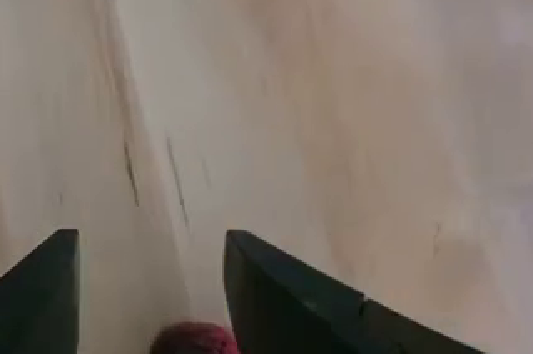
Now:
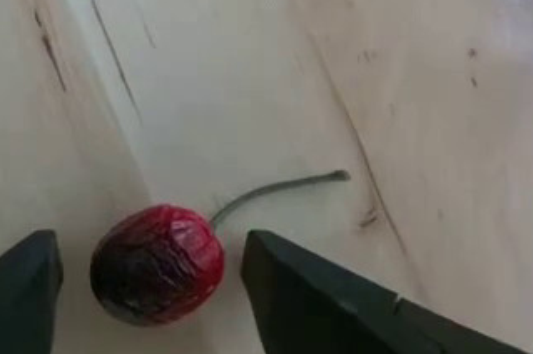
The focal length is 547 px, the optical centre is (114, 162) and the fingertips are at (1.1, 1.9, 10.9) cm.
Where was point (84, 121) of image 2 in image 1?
[148, 232]
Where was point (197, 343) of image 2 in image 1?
out of view
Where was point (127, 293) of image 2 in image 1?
out of view
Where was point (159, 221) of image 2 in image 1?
[202, 339]
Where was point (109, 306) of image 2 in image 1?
out of view
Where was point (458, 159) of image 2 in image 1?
[417, 307]
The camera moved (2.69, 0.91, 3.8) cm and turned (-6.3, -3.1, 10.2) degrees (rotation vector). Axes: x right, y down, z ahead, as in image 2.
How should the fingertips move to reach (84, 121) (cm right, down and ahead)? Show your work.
In image 1: (148, 232)
Lens distortion: small
Corrected for the turn = (148, 232) rotated by (6.3, 3.1, -10.2) degrees = (184, 162)
Shift in x = 184 - 84 = 100 px
Pixels from centre = 184 - 114 = 70 px
Depth = (focal length · move right - pixels from centre · move ahead) / shift = (547 · 2.69 - 70 · 3.8) / 100 = (1471.43 - 266) / 100 = 1205.43 / 100 = 12.1 cm
Right of the camera = (x - centre x) · depth / focal length = (84 - 114) · 12.1 / 547 = -0.7 cm
Down from the camera = (y - centre y) · depth / focal length = (121 - 162) · 12.1 / 547 = -0.9 cm
From the fingertips = (right, down, depth) - fingertips = (-0.7, -0.9, 12.1) - (1.1, 1.9, 10.9) = (-1.8, -2.8, 1.2) cm
Between the fingers? no
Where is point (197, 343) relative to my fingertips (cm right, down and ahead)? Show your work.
In image 1: out of view, so can't triangulate
Estimated depth ≈ 11.6 cm
Right of the camera = (x - centre x) · depth / focal length = (197 - 114) · 11.6 / 547 = 1.8 cm
Down from the camera = (y - centre y) · depth / focal length = (343 - 162) · 11.6 / 547 = 3.8 cm
From the fingertips = (right, down, depth) - fingertips = (1.8, 3.8, 11.6) - (1.1, 1.9, 10.9) = (0.7, 1.9, 0.7) cm
Between the fingers? no
